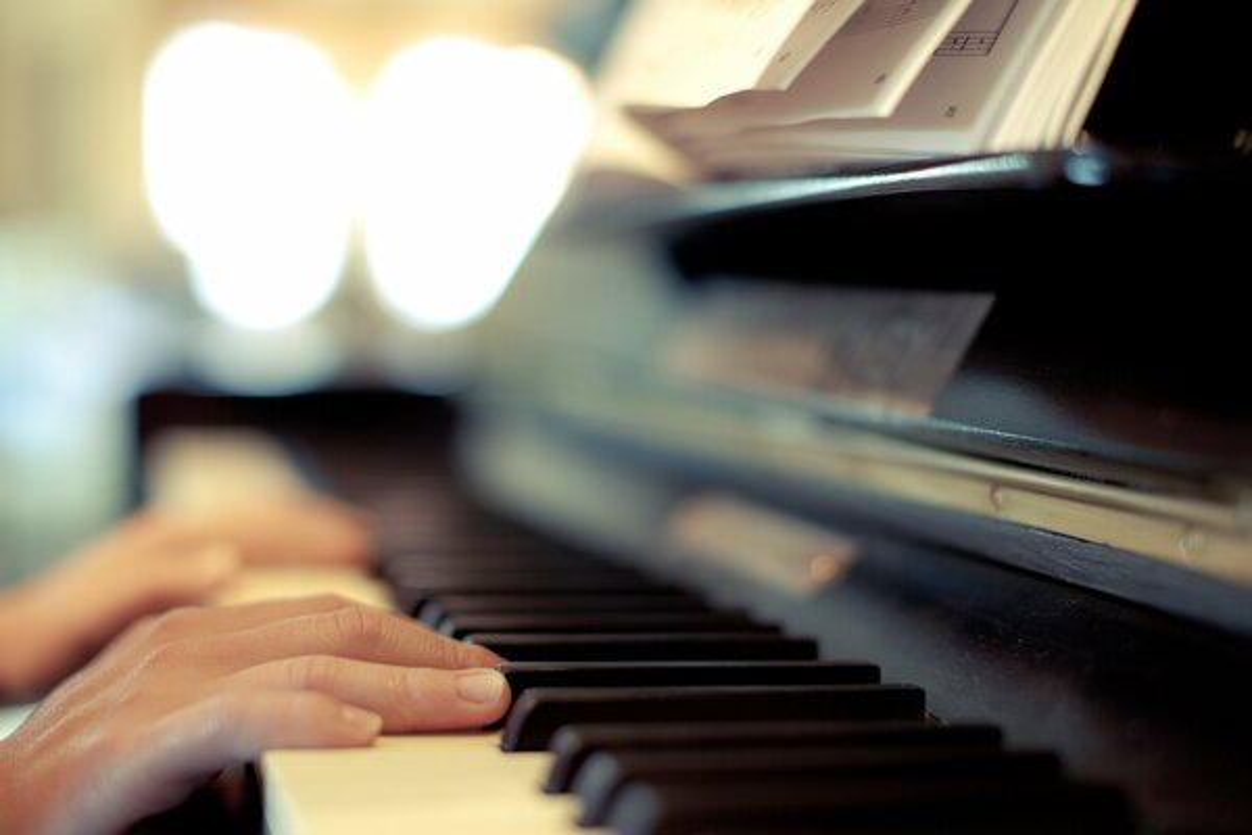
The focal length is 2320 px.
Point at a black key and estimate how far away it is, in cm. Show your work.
Position in the image: (800, 767)
Edge pixels: (574, 783), (1058, 762)
Size in the image = sqrt((1058 - 574)**2 + (783 - 762)**2) = 484 px
Physical size ~ 9.2 cm
Distance = focal length * physical size / size in the image = 2320 * 9.2 / 484 = 44.1 cm
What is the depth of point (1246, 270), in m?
0.472
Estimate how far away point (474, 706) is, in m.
0.488
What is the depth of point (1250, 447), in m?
0.453
